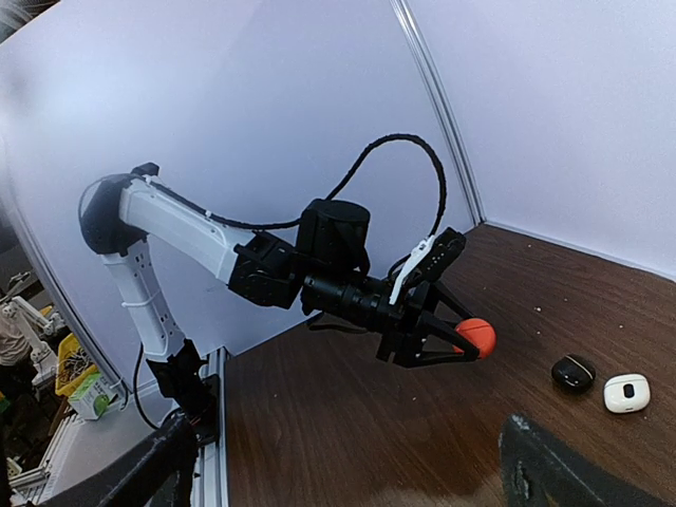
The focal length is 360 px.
> If you measured straight from the spot at pixel (x=232, y=247) to the spot at pixel (x=290, y=36) with a ruler, what would you get? No need to be exact. Answer in a sentence.
Between the spot at pixel (x=232, y=247) and the spot at pixel (x=290, y=36), the distance is 55 centimeters.
> Quick one: depth of the spot at pixel (x=290, y=36)? No need to be exact. Answer in a sentence.
The estimated depth of the spot at pixel (x=290, y=36) from the camera is 68 centimeters.
> Please tell me whether the spot at pixel (x=201, y=163) or the spot at pixel (x=273, y=301) is farther from the camera. Answer in a sentence.
When the spot at pixel (x=201, y=163) and the spot at pixel (x=273, y=301) are compared by camera distance, the farther is the spot at pixel (x=201, y=163).
> How far does the camera sit from the spot at pixel (x=232, y=247)? No need to be exact. Answer in a sentence.
In this image, the depth of the spot at pixel (x=232, y=247) is roughly 39 centimeters.
